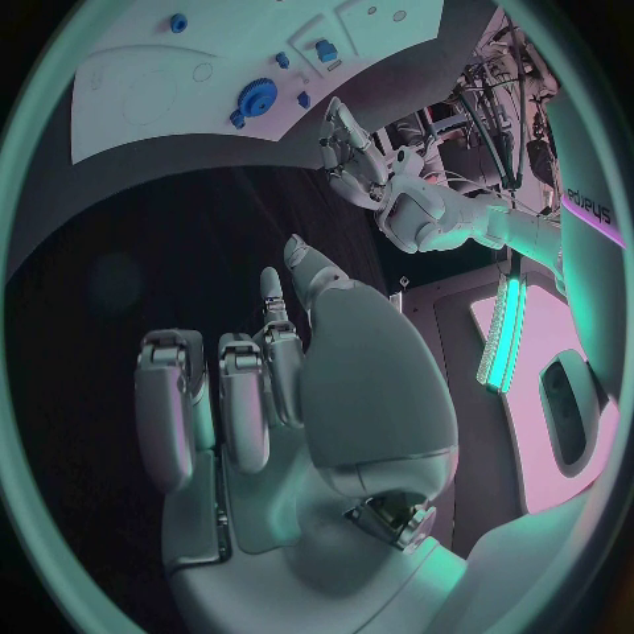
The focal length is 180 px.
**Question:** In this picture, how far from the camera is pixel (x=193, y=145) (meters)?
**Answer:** roughly 0.198 m

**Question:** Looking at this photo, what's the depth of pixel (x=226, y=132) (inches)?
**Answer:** roughly 8.7 in

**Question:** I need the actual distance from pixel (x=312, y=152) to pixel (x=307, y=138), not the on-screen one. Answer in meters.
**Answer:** roughly 0.131 m

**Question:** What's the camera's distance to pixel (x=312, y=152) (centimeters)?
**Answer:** roughly 52.0 cm

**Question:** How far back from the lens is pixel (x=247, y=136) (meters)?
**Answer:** roughly 0.268 m

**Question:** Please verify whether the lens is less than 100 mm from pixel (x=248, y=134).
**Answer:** nope

